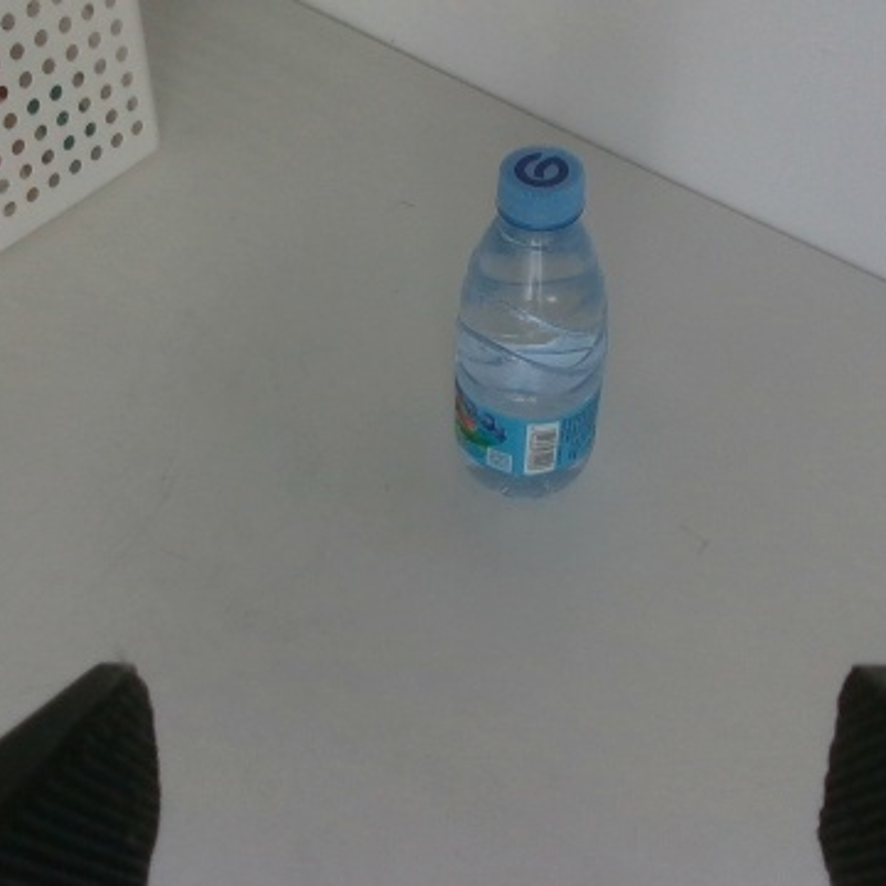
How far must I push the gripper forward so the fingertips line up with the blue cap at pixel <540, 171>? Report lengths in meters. 0.319 m
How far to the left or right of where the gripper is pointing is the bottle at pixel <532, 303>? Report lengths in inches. right by 1.1 in
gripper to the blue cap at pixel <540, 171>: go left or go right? right
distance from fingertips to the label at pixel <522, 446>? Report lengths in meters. 0.362 m
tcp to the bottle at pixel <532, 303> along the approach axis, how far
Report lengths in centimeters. 32.3 cm
